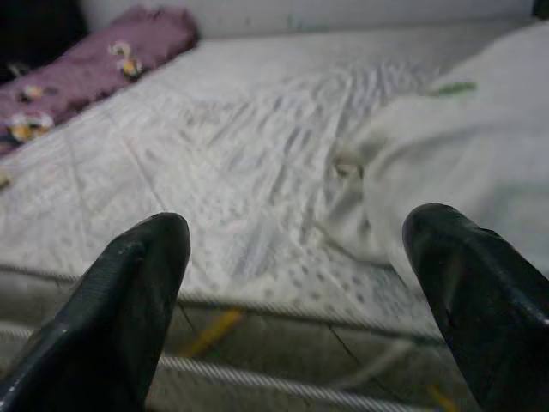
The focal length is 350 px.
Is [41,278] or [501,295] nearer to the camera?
[501,295]

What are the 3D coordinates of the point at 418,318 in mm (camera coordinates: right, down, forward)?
(120, 95, 293)

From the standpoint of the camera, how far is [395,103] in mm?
350

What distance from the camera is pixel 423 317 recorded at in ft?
0.96

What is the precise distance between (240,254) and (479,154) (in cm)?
24.3

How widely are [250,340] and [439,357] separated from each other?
0.529 ft

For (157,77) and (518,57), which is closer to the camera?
(518,57)

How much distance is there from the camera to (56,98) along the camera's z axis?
93.2cm

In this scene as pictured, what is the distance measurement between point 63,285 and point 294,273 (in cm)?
25.2

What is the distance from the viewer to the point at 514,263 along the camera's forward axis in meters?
0.07

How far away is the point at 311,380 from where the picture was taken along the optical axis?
0.32 metres

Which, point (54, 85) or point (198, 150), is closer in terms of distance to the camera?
point (198, 150)

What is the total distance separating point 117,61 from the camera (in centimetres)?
120.0

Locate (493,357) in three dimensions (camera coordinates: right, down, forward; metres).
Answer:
(0.042, 0.029, 0.067)

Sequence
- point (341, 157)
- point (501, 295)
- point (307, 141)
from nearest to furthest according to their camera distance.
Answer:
point (501, 295)
point (341, 157)
point (307, 141)

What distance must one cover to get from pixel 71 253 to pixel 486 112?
0.46m

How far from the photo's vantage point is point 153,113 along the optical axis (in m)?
0.81

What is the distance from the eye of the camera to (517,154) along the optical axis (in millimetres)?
253

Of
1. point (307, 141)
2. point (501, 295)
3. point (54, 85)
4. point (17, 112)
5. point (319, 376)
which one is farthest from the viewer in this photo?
point (54, 85)

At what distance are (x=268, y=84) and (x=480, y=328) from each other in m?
0.88

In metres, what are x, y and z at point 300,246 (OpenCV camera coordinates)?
(0.027, 0.044, 0.379)

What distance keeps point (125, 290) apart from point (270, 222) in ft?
1.17

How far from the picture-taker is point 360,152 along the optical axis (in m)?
0.35
